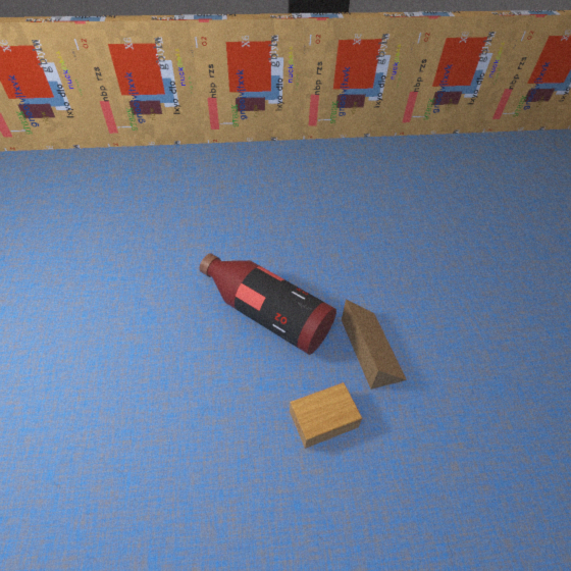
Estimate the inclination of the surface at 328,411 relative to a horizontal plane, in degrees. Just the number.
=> 0
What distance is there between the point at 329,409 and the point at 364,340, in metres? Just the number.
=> 0.091
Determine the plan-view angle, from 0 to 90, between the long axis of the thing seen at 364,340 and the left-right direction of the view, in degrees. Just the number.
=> 75
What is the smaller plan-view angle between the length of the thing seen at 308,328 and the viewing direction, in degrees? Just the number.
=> 57
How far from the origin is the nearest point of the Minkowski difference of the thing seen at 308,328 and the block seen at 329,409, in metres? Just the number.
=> 0.051
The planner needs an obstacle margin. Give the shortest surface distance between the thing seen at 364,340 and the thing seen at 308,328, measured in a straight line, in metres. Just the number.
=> 0.015
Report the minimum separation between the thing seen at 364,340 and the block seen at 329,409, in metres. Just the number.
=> 0.036
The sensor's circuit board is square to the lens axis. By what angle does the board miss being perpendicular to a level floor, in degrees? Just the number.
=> 51
